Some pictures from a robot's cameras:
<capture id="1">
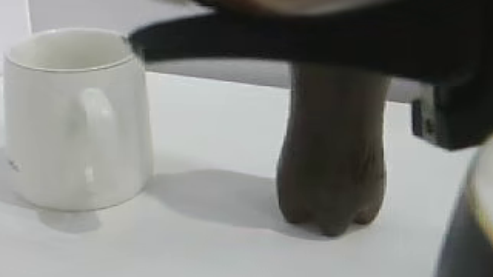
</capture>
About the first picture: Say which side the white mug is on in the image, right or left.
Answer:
left
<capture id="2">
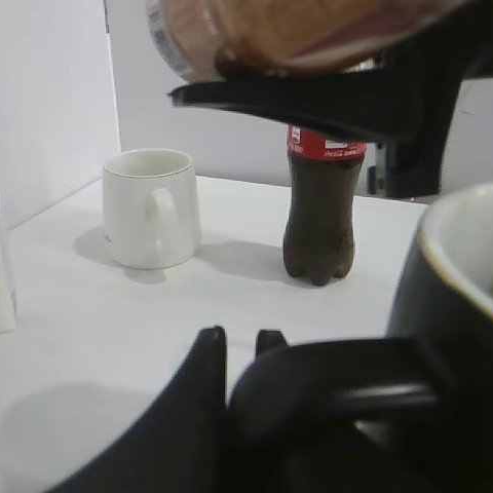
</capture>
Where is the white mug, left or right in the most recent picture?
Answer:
left
